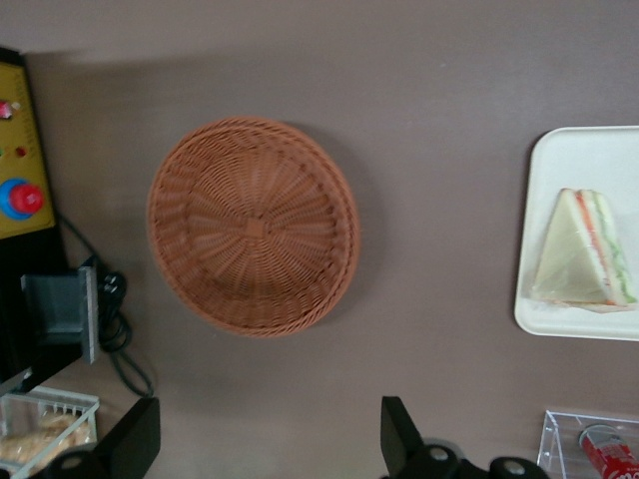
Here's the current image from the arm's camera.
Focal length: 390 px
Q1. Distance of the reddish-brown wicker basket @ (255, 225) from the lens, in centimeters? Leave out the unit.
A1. 54.9

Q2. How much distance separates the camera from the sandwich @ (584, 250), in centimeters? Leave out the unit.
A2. 47.7

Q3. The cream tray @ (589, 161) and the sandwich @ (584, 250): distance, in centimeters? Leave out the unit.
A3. 10.9

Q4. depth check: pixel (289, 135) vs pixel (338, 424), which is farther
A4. pixel (338, 424)

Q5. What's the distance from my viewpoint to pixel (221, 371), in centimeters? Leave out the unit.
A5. 63.2

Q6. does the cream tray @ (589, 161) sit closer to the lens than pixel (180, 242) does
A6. Yes.

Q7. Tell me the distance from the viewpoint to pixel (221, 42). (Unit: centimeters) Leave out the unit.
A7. 50.6

